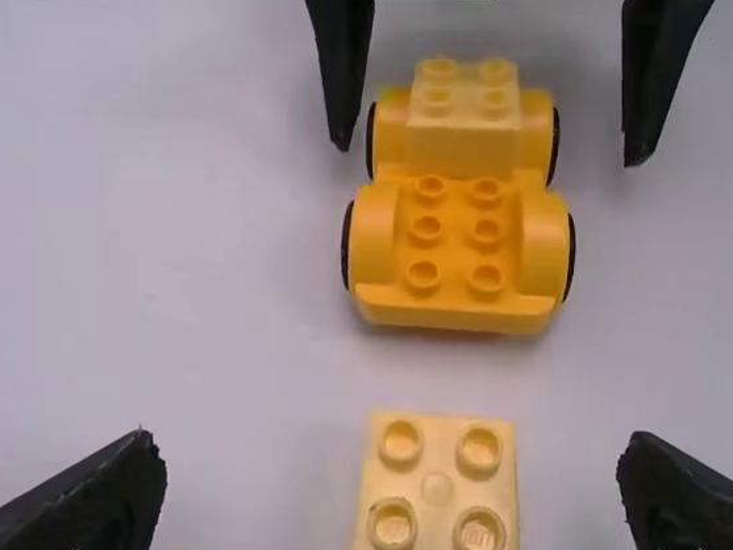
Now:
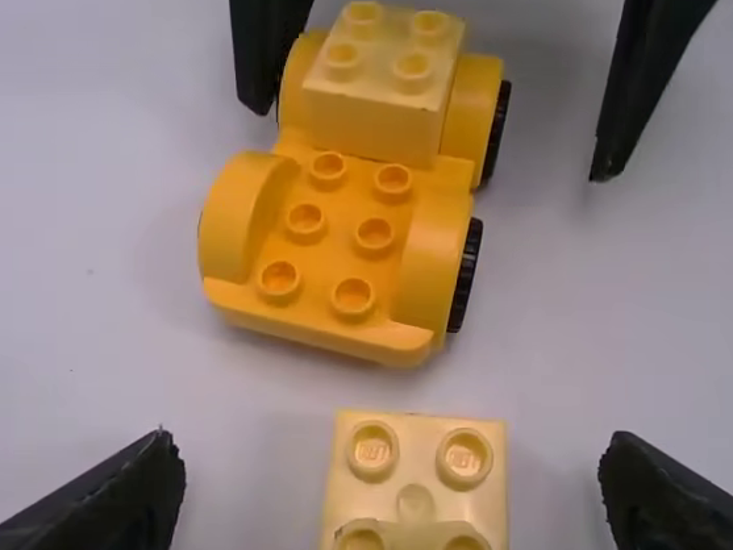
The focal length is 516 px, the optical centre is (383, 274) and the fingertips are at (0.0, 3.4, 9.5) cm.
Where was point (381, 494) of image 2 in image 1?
[409, 480]
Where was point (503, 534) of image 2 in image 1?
[514, 516]
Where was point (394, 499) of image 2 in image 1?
[419, 484]
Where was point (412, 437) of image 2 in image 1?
[434, 432]
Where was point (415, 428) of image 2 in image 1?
[437, 425]
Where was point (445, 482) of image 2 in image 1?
[463, 470]
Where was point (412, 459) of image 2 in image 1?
[435, 451]
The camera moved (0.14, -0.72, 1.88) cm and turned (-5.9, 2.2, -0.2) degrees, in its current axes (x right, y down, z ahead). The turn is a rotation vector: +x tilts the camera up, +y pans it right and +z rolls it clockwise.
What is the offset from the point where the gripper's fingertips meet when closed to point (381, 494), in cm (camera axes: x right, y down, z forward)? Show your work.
Match in image 1: (409, 480)
Lens distortion: small
Without the rotation = (409, 480) rotated by (5.9, -2.2, 0.2) degrees = (388, 420)
Parallax in y = 420 - 494 = -74 px
Pixels from centre = 420 - 274 = 146 px
Depth = (focal length * move down - pixels from centre * move ahead) / parallax = (516 * (-0.72) - 146 * 1.88) / (-74) = (-371.52 - 274.48) / (-74) = -646 / (-74) = 8.7 cm
Right of the camera = (x - centre x) * depth / focal length = (381 - 383) * 8.7 / 516 = 0.0 cm
Down from the camera = (y - centre y) * depth / focal length = (494 - 274) * 8.7 / 516 = 3.7 cm
From the fingertips = (right, down, depth) - fingertips = (0.0, 3.7, 8.7) - (0.0, 3.4, 9.5) = (0.0, 0.3, -0.8) cm
Would closing now pinch that exact spot? yes
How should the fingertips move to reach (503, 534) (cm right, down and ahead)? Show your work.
Match in image 1: (514, 516)
Lens distortion: small
Without the rotation = (514, 516) rotated by (5.9, -2.2, 0.2) degrees = (487, 453)
Parallax in y = 453 - 534 = -81 px
Pixels from centre = 453 - 274 = 179 px
Depth = (focal length * move down - pixels from centre * move ahead) / parallax = (516 * (-0.72) - 179 * 1.88) / (-81) = (-371.52 - 336.52) / (-81) = -708.04 / (-81) = 8.7 cm
Right of the camera = (x - centre x) * depth / focal length = (503 - 383) * 8.7 / 516 = 2.0 cm
Down from the camera = (y - centre y) * depth / focal length = (534 - 274) * 8.7 / 516 = 4.4 cm
From the fingertips = (right, down, depth) - fingertips = (2.0, 4.4, 8.7) - (0.0, 3.4, 9.5) = (2.0, 1.0, -0.8) cm
Would closing now pinch that exact spot? yes
